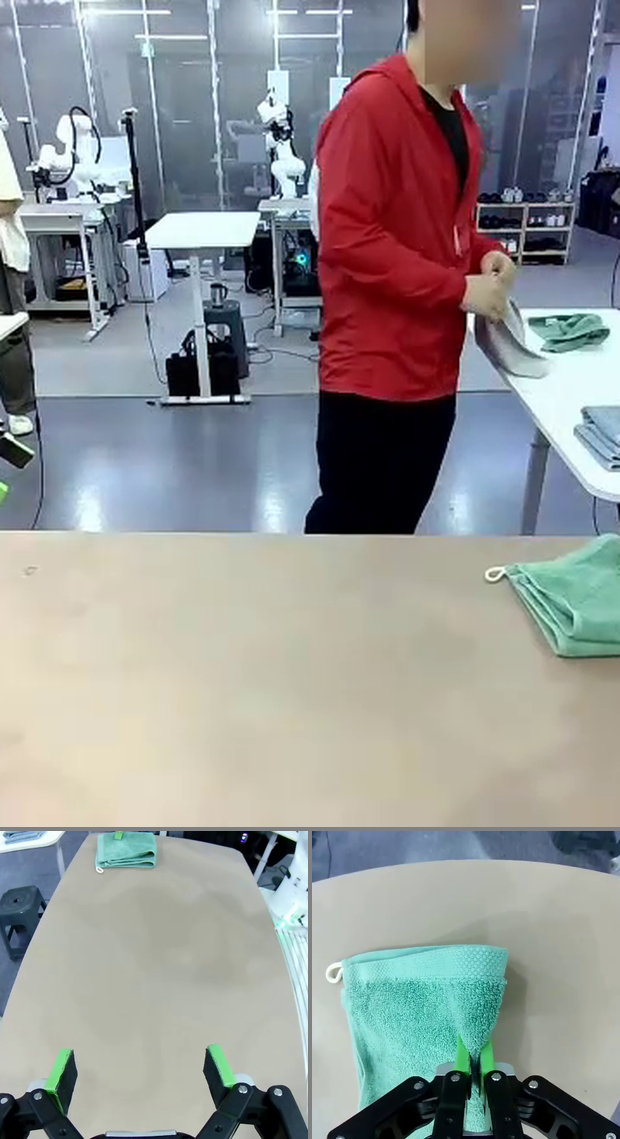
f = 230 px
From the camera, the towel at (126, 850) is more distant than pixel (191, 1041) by 25.1 cm.
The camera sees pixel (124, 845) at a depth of 65.2 cm.
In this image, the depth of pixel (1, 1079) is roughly 31.4 cm.
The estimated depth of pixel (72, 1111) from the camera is 30.9 cm.
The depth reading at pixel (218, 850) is 75.4 cm.
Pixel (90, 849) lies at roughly 68.2 cm from the camera.
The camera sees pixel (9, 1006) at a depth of 38.3 cm.
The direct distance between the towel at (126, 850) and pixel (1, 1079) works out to 69.2 cm.
